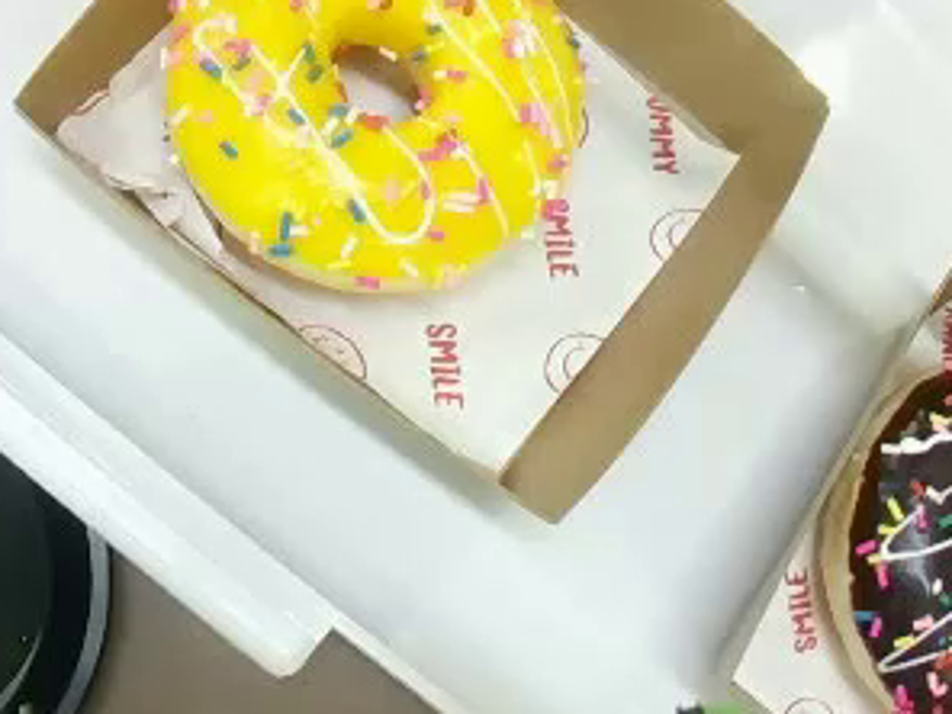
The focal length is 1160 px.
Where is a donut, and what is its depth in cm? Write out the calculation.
Position in the image: (348, 194)
Opposite edges: (168, 91), (580, 91)
Size in pixels = 580 − 168 = 412 px
Physical size ≈ 9.1 cm
Distance = focal length × physical size ÷ size in pixels = 1160 × 9.1 ÷ 412 = 25.6 cm
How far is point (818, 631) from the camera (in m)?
0.263
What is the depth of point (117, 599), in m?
0.251
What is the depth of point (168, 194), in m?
0.247
